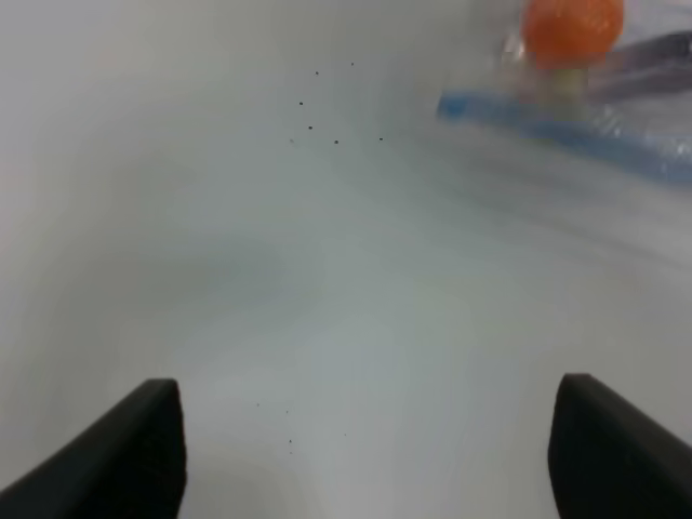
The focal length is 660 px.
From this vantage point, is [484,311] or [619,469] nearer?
[619,469]

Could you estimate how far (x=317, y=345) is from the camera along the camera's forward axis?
414 millimetres

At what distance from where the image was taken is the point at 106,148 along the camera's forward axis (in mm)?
500

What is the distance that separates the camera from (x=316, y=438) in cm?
37.7

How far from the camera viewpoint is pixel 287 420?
38.4 centimetres

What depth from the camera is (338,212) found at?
47.7 cm

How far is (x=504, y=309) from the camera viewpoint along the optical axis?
1.408ft

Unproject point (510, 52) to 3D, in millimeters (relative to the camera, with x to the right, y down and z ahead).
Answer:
(142, -174, 567)

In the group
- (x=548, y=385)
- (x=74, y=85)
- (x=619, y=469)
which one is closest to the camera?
(x=619, y=469)

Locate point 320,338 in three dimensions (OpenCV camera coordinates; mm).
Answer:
(-15, 53, 417)

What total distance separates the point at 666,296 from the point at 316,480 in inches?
10.05

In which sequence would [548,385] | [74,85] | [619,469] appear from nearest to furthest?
[619,469] < [548,385] < [74,85]

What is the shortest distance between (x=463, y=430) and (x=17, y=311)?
29.3cm

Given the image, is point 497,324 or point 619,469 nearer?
point 619,469

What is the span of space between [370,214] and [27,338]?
241 millimetres

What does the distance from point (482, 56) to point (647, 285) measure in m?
0.234

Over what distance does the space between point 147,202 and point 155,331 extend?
4.12 inches

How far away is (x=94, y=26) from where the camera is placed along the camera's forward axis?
569 mm

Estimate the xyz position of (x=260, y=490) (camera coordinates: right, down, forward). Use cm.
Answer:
(-4.6, 12.7, 35.9)

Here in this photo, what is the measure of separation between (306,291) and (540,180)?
19.9cm

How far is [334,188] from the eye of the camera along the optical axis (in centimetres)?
48.7

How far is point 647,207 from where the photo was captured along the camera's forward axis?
0.481 meters
